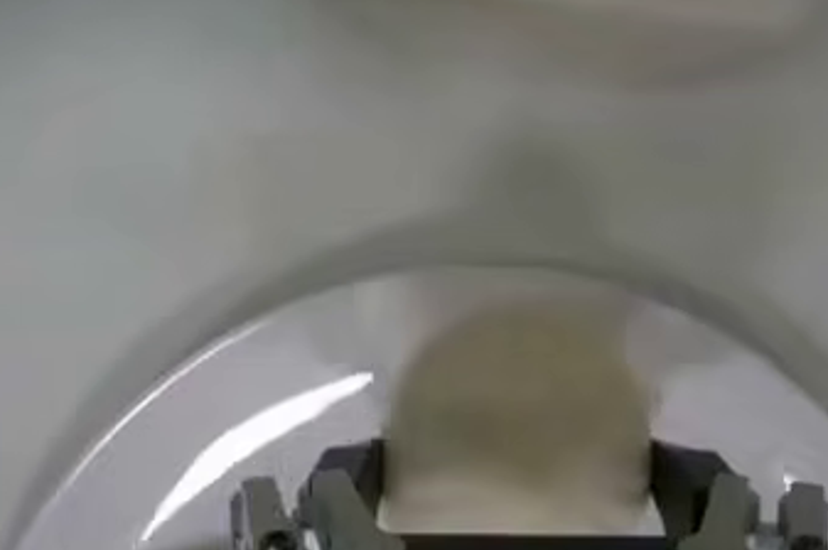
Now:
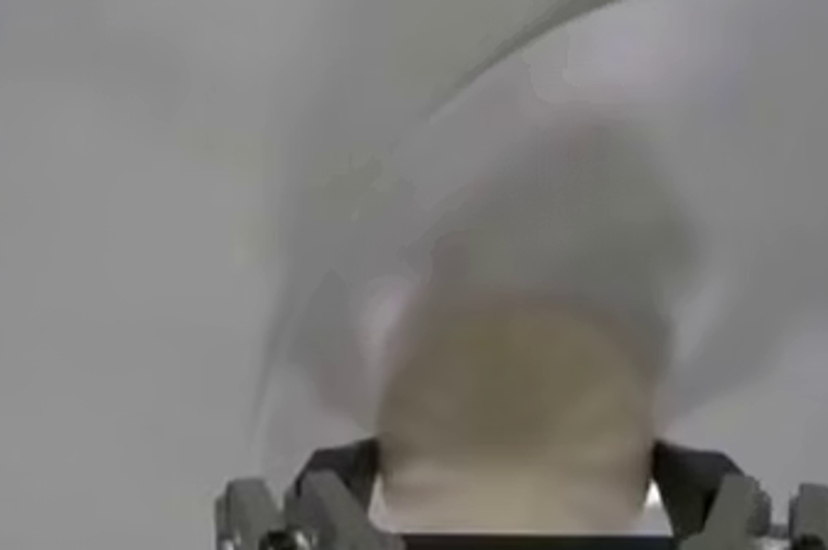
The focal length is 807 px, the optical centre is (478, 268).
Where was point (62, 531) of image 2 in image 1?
out of view
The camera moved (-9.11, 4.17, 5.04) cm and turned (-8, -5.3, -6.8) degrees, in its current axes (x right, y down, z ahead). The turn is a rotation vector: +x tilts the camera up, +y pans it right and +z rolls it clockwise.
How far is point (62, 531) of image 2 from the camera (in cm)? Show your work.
In image 1: out of view, so can't triangulate
Estimated depth: about 25.5 cm
